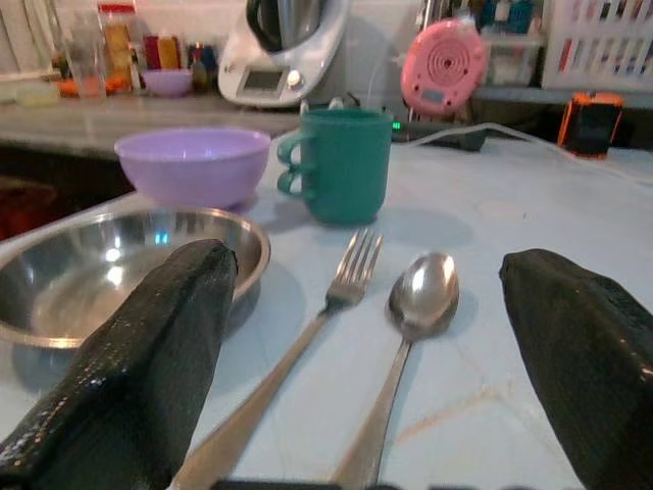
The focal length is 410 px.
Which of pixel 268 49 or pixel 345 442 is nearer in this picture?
pixel 345 442

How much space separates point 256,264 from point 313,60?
75.0cm

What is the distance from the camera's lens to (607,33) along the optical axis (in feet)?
2.067

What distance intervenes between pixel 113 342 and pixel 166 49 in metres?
1.349

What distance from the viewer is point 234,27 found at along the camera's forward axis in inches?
39.37

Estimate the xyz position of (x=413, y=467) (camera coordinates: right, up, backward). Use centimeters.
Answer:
(3.4, -9.0, -16.3)

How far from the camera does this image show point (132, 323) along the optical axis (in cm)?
6.4

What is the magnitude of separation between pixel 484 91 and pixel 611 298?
0.738 meters

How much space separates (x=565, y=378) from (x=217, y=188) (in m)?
0.323

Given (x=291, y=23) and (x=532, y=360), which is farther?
(x=291, y=23)

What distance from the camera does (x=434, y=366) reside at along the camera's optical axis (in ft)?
0.703

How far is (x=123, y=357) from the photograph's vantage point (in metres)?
0.059

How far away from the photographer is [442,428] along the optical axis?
0.180 m

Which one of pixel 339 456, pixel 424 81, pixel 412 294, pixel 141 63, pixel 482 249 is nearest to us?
pixel 339 456

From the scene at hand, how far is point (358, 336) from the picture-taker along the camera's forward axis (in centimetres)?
23.5

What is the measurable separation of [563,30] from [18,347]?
78.5cm

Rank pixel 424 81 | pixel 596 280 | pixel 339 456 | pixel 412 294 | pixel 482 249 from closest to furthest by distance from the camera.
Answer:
pixel 596 280
pixel 339 456
pixel 412 294
pixel 482 249
pixel 424 81

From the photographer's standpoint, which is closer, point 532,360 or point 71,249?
point 532,360

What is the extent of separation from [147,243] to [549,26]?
0.710 metres

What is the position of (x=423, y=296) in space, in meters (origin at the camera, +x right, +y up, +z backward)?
(0.056, -0.033, -0.240)

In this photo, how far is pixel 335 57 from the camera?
97.0 cm

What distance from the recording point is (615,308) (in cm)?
6.9

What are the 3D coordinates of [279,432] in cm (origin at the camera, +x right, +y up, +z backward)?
(-2.1, -8.3, -17.7)
